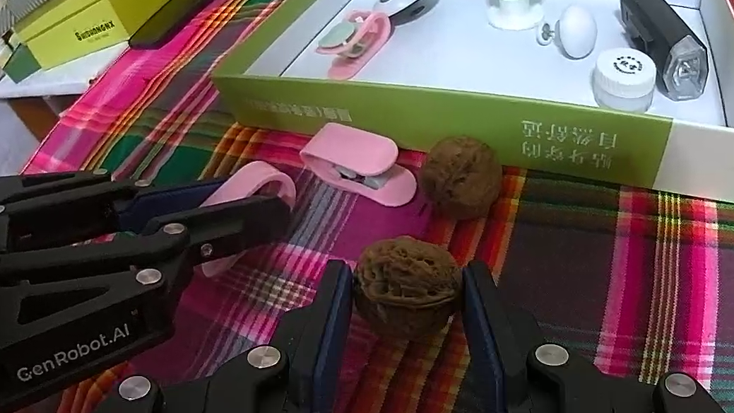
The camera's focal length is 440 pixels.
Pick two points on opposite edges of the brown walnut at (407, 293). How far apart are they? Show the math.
Real size ≈ 2.8 cm
Edge pixels: (407, 236), (407, 339)
Apparent size = 339 − 236 = 103 px
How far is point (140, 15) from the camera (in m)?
0.420
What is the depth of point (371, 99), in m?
0.165
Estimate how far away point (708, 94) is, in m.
0.160
